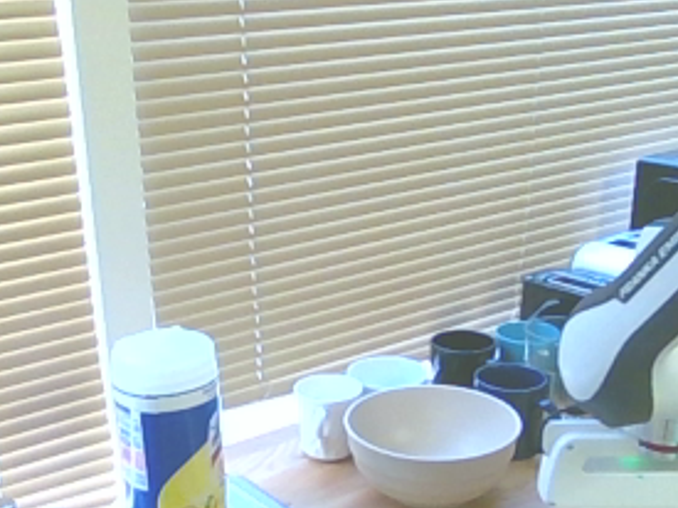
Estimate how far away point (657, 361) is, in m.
0.649
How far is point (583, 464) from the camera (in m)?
0.839
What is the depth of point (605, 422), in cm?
69.9
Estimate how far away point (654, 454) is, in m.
0.815
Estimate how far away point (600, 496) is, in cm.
84.5
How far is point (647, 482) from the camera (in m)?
0.836
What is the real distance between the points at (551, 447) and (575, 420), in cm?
3.1
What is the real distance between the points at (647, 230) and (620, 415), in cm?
17.3
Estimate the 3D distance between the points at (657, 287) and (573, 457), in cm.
24.9
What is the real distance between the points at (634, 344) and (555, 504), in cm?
24.7
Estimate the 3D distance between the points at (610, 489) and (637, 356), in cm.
23.2
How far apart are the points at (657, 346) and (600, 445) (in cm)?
21.0
